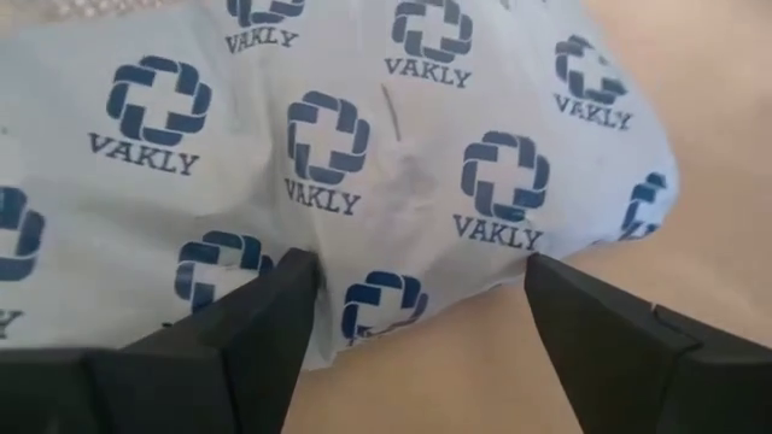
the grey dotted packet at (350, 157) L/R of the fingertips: Left
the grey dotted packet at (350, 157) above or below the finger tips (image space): Above
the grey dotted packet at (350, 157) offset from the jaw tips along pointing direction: 0.9 centimetres
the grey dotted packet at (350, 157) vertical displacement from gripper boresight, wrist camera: 3.4 centimetres up
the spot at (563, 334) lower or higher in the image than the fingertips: Lower
